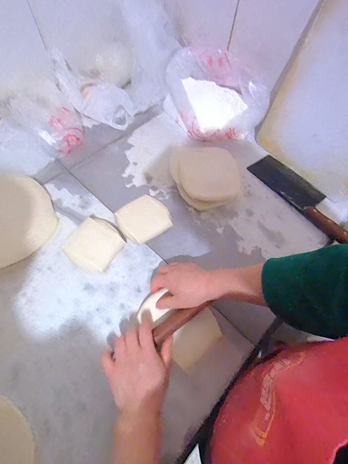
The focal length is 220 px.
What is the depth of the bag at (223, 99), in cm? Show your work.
Endpoints: (169, 93), (269, 93)
Real size ≈ 29.1 cm
Apparent size = 269 − 169 = 100 px
Depth = focal length × real size / apparent size = 220 × 29.1 / 100 = 64.0 cm
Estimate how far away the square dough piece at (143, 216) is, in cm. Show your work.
Endpoints: (121, 232), (166, 207)
Real size ≈ 11.7 cm
Apparent size = √((166 − 121)² + (232 − 207)²) = 51 px
Depth = focal length × real size / apparent size = 220 × 11.7 / 51 = 50.5 cm
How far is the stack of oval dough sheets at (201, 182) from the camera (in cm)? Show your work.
Endpoints: (171, 176), (241, 177)
Real size ≈ 18.2 cm
Apparent size = √((241 − 171)² + (177 − 176)²) = 70 px
Depth = focal length × real size / apparent size = 220 × 18.2 / 70 = 57.2 cm
